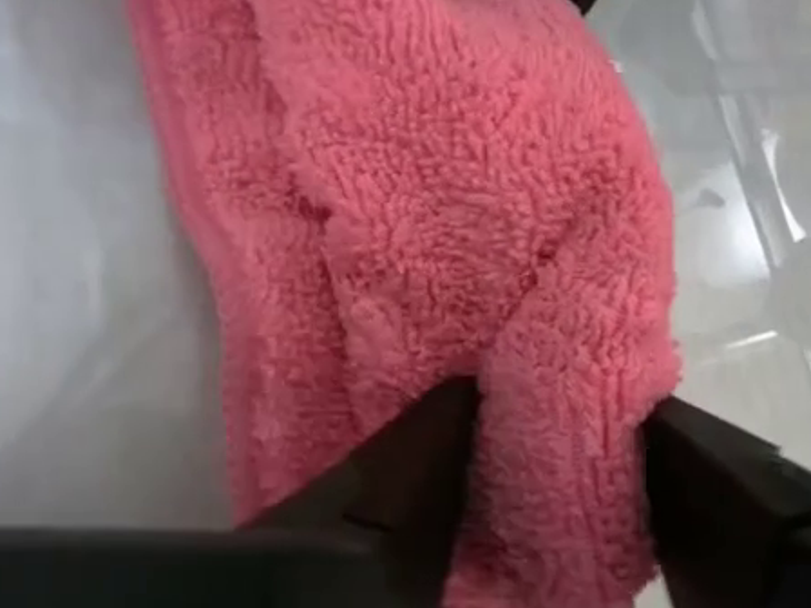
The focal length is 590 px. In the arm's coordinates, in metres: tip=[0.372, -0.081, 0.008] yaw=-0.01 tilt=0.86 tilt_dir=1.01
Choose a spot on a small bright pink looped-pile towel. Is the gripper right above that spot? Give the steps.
Small bright pink looped-pile towel: pixel (420, 192)
Where the gripper would land: (546, 419)
Gap right in the image ≈ -0.030 m
Gap up in the image ≈ 0.036 m
Image right, in the arm's axes = (cos(yaw), sin(yaw)) = (cos(-0.01), sin(-0.01)) = (1.000, -0.010)
Image up, in the arm's axes = (-sin(yaw), cos(yaw)) = (0.010, 1.000)
Move = gap right × image right + gap up × image up = -0.030 × (1.000, -0.010) + 0.036 × (0.010, 1.000) = (-0.030, 0.036) m
New position = tip + move = (0.372, -0.081) + (-0.030, 0.036) = (0.342, -0.045) m
Length of the move = √((-0.030)² + 0.036²) = 0.047 m
Lined up (within 0.02 m)? 0.047 ≥ 0.02, so no
